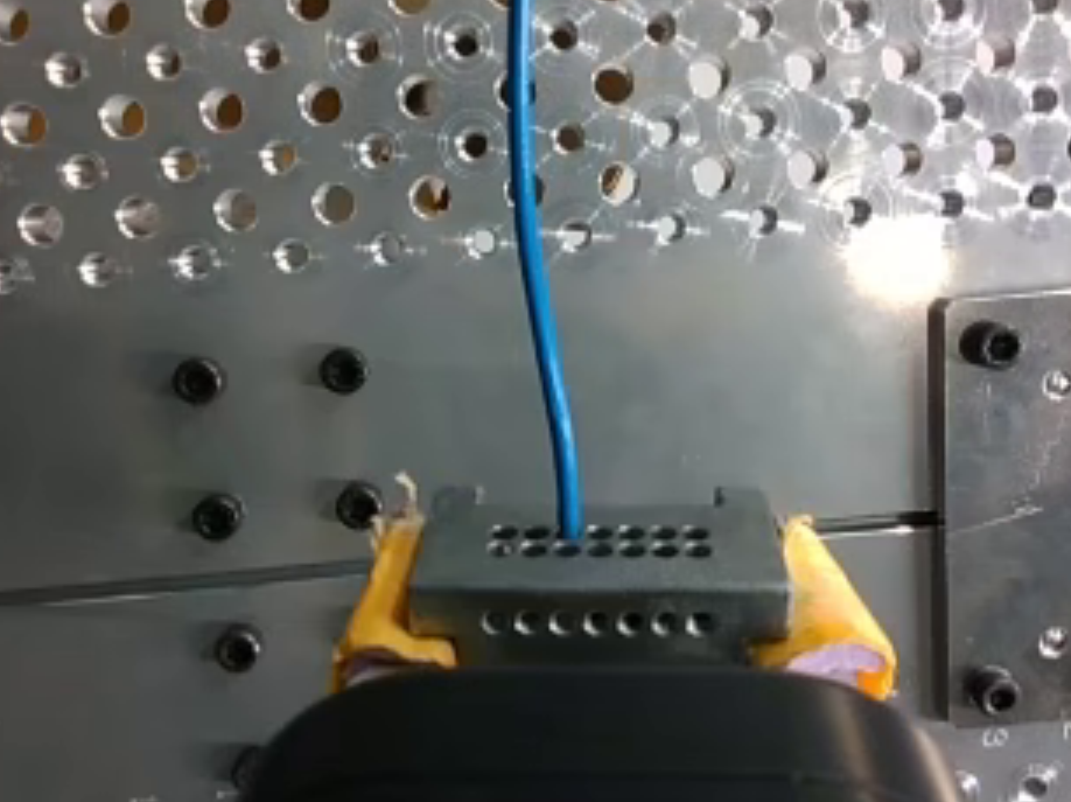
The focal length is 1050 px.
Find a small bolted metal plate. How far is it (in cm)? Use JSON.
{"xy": [1048, 408], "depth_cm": 23.2}
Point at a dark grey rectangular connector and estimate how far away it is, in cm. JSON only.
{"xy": [663, 590], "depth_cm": 11.1}
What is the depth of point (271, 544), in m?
0.233
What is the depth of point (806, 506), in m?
0.238
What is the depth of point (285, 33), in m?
0.213
